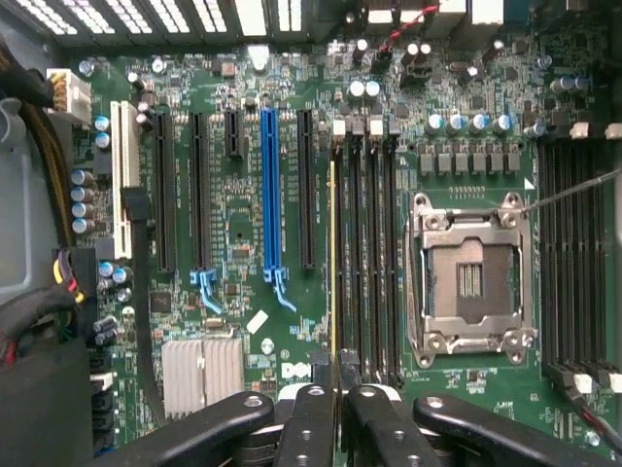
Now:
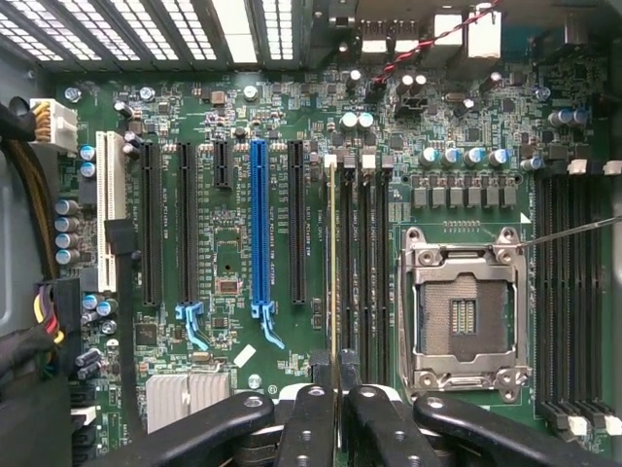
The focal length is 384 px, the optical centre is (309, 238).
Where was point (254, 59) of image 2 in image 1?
[263, 31]
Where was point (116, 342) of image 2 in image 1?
[131, 310]
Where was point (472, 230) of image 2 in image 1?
[478, 195]
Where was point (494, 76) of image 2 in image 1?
[497, 44]
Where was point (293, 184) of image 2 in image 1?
[302, 152]
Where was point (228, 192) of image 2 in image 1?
[240, 161]
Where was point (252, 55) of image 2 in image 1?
[262, 27]
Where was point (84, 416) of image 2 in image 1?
[101, 381]
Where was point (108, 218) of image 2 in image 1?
[123, 186]
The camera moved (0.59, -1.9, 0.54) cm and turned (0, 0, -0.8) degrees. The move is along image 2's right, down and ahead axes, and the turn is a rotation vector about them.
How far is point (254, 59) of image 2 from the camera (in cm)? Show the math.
Match in image 1: (263, 31)
Lens distortion: small
Without the rotation = (263, 31) rotated by (0, 0, 0.8) degrees = (266, 30)
Shift in y = 30 - 59 = -29 px
Pixels from centre = 30 - 238 = -208 px
Depth = (focal length * move down - pixels from centre * move ahead) / shift = (384 * (-1.9) - (-208) * 0.54) / (-29) = (-729.6 - (-112.32)) / (-29) = -617.28 / (-29) = 21.3 cm
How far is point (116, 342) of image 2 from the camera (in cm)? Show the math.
Match in image 1: (131, 310)
Lens distortion: small
Without the rotation = (131, 310) rotated by (0, 0, 0.8) degrees = (130, 308)
Shift in y = 308 - 342 = -34 px
Pixels from centre = 308 - 238 = 70 px
Depth = (focal length * move down - pixels from centre * move ahead) / shift = (384 * (-1.9) - 70 * 0.54) / (-34) = (-729.6 - 37.8) / (-34) = -767.4 / (-34) = 22.6 cm
